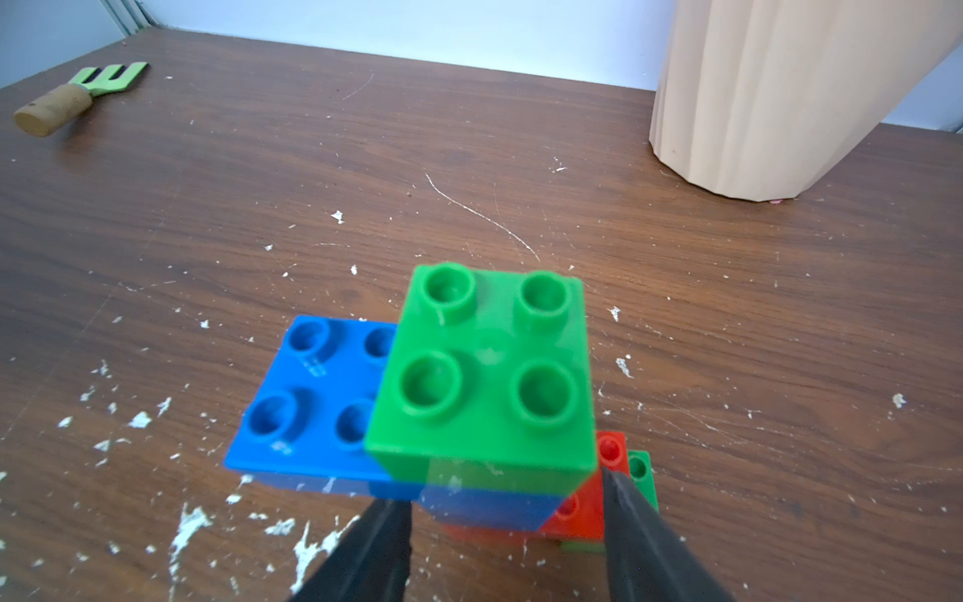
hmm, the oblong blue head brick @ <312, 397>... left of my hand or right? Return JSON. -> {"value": "left"}
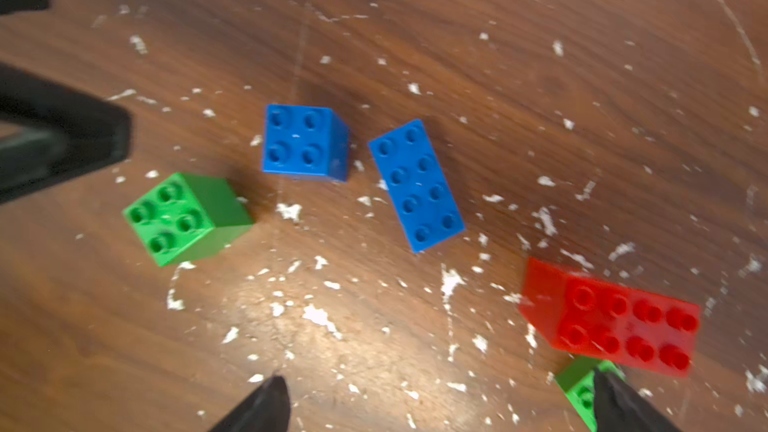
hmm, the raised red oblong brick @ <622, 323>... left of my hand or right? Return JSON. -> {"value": "right"}
